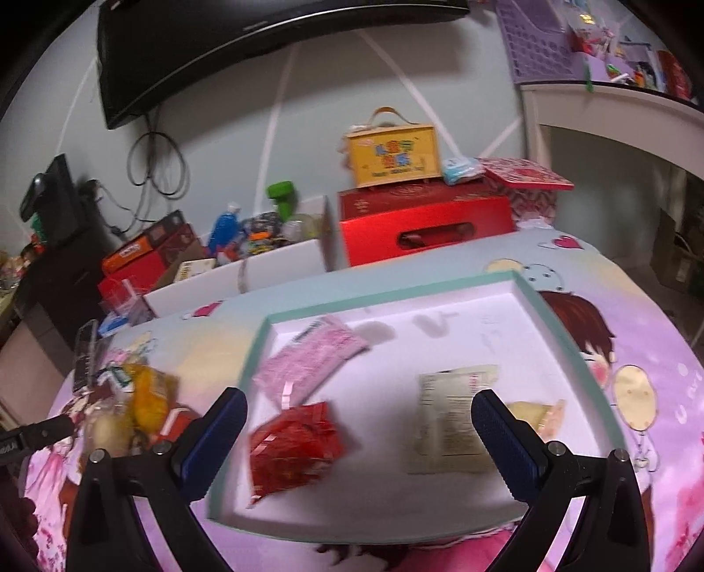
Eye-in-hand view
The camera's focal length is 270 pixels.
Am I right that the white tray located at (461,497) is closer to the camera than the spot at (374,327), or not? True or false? True.
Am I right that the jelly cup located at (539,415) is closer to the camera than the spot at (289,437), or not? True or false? True.
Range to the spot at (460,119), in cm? 54.4 cm.
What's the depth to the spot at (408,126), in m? 0.475 m.
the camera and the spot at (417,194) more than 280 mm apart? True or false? True.
